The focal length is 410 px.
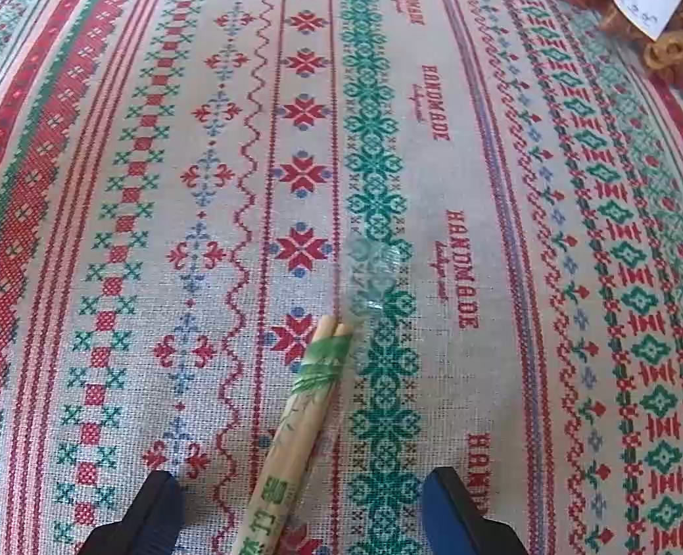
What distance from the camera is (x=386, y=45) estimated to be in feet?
0.628

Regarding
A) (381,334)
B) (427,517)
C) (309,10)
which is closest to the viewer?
(427,517)

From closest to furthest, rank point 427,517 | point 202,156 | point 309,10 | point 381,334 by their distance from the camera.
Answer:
point 427,517, point 381,334, point 202,156, point 309,10

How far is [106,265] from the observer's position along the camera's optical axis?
139 millimetres

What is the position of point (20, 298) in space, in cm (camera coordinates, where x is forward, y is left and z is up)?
(13.1, 10.2, -0.4)

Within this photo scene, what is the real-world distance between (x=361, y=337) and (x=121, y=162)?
10.3cm

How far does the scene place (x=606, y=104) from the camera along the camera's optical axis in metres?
0.193

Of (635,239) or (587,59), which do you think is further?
(587,59)

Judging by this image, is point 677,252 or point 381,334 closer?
point 381,334

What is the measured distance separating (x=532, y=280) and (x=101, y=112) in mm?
167

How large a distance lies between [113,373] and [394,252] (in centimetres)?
9.0

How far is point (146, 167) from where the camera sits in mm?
156

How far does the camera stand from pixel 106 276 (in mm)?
138

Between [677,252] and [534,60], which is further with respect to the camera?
[534,60]

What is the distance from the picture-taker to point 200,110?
0.169 meters

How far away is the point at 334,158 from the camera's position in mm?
162

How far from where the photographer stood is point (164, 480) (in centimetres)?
10.1

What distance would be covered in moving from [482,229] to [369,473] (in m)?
0.085

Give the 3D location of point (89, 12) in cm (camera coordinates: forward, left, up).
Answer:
(19.7, 12.2, 14.1)

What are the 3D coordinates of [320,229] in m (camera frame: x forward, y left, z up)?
(0.149, 0.006, 0.015)

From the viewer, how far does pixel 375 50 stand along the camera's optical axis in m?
0.189

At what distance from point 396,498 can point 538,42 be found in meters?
0.214

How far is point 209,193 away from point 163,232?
0.065ft
